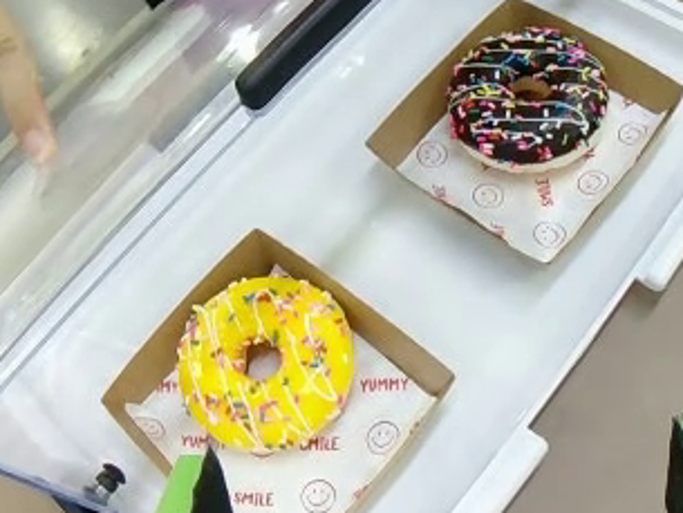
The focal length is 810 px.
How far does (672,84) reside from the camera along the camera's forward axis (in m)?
0.43

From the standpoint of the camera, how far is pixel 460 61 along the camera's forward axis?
18.31 inches

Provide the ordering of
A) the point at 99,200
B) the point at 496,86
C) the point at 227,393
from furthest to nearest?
the point at 496,86, the point at 227,393, the point at 99,200

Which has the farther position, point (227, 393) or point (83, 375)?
point (83, 375)

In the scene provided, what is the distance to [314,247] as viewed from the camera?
464 millimetres

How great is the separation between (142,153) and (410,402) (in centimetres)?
20.2

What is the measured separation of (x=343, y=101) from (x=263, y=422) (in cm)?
21.3

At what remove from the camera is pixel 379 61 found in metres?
0.51

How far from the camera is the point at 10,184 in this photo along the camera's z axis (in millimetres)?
302

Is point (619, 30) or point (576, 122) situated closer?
point (576, 122)

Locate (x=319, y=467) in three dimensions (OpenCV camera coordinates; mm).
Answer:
(-13, 109, 410)

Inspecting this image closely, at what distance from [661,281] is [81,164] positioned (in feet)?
0.94

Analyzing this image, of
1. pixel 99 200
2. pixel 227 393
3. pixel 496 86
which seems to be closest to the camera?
pixel 99 200

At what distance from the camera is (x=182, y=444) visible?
419 millimetres

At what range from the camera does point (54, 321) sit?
282mm

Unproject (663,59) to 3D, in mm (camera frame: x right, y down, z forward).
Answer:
(199, -122, 464)

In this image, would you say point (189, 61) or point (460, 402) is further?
point (460, 402)

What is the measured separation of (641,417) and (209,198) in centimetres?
28.3

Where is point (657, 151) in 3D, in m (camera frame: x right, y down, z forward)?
(0.182, -0.060, 0.440)

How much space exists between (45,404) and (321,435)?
166 millimetres

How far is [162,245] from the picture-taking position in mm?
490

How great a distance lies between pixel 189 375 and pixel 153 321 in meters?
0.07

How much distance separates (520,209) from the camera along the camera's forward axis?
441 millimetres
